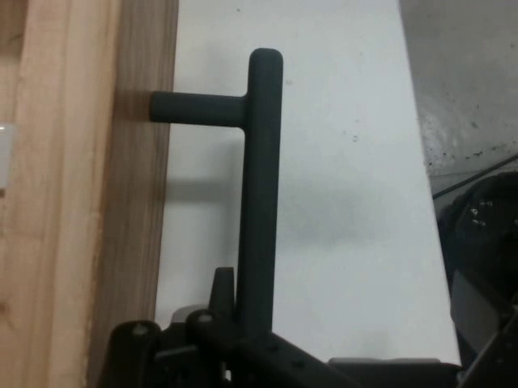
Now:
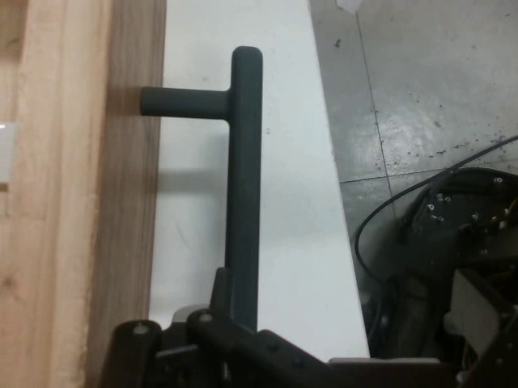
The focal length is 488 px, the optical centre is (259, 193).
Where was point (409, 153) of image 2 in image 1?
[444, 154]
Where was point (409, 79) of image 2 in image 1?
[446, 78]
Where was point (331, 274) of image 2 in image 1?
[423, 294]
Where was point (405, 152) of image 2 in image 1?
[441, 153]
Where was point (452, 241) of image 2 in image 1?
[493, 246]
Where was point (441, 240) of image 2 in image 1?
[482, 245]
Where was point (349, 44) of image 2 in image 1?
hidden
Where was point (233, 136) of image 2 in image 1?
moved
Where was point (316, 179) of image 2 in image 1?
[407, 193]
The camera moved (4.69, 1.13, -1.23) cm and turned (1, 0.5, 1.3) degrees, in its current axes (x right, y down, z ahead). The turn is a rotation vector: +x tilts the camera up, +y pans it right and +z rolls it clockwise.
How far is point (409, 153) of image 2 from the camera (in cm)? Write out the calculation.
Match in image 1: (444, 154)
Lens distortion: small
Corrected for the turn = (444, 154) rotated by (-1, -0.5, -1.3) degrees = (438, 159)
Disparity in x = 438 − 409 = 29 px
Pixels from centre = 438 − 259 = 179 px
Depth = (focal length × move right − pixels from centre × move ahead) ÷ disparity = (488 × 4.69 − 179 × (-1.23)) ÷ 29 = (2288.72 − (-220.17)) ÷ 29 = 2508.89 ÷ 29 = 86.5 cm
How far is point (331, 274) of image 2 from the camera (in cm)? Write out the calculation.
Match in image 1: (423, 294)
Lens distortion: small
Corrected for the turn = (423, 294) rotated by (-1, -0.5, -1.3) degrees = (421, 299)
Disparity in x = 421 − 331 = 90 px
Pixels from centre = 421 − 259 = 162 px
Depth = (focal length × move right − pixels from centre × move ahead) ÷ disparity = (488 × 4.69 − 162 × (-1.23)) ÷ 90 = (2288.72 − (-199.26)) ÷ 90 = 2487.98 ÷ 90 = 27.6 cm
